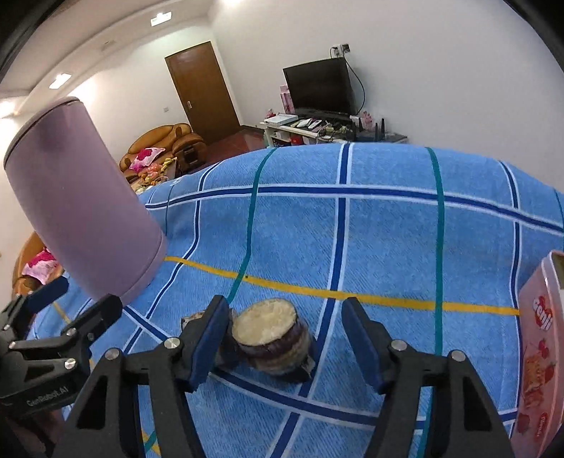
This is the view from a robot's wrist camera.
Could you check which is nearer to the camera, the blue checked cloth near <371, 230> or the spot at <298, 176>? blue checked cloth near <371, 230>
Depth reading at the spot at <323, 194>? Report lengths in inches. 6.7
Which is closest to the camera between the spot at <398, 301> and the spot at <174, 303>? spot at <398, 301>
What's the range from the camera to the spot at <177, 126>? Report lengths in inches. 121.8
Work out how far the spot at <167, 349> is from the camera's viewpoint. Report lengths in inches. 2.5
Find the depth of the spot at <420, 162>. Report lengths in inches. 5.7
